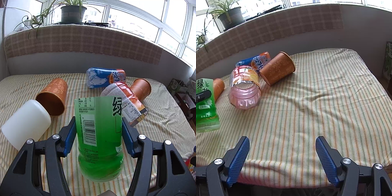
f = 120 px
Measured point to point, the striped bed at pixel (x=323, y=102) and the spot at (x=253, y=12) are 127.6 centimeters apart.
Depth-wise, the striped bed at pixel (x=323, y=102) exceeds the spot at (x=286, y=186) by 9.7 centimeters.
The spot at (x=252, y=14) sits 98.1 centimeters from the camera.
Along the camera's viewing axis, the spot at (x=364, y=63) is 32.1 centimeters out.
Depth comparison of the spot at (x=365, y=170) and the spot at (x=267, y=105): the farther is the spot at (x=267, y=105).
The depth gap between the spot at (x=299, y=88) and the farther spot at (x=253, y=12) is 67.6 centimeters.
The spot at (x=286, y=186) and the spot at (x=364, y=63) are 38.6 centimeters apart.
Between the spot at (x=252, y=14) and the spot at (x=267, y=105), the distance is 122.3 centimeters.
